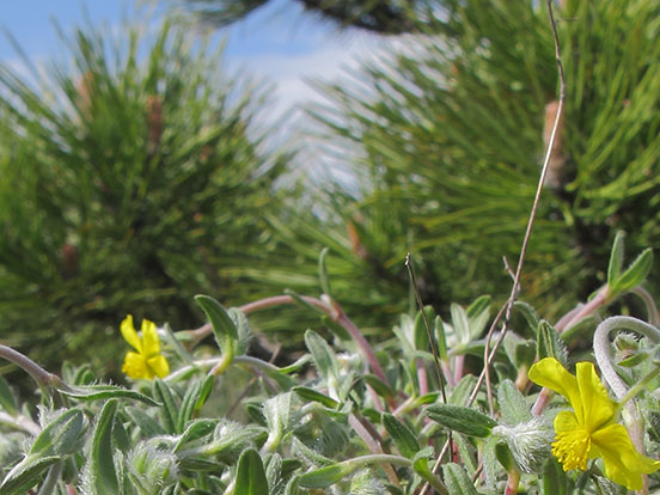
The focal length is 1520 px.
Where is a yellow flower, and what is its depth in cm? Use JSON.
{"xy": [591, 425], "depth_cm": 20.7}
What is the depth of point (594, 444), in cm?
20.8
